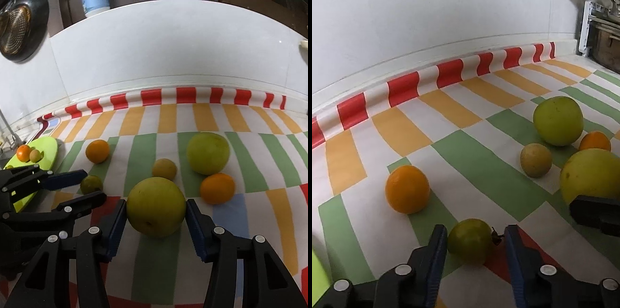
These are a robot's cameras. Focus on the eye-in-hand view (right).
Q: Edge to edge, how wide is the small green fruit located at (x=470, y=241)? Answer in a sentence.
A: Measured across, the small green fruit located at (x=470, y=241) comes to 2.7 cm.
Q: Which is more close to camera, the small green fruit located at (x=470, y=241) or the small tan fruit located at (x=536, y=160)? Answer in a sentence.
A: In the depth comparison of the small green fruit located at (x=470, y=241) and the small tan fruit located at (x=536, y=160), the closer one is the small green fruit.
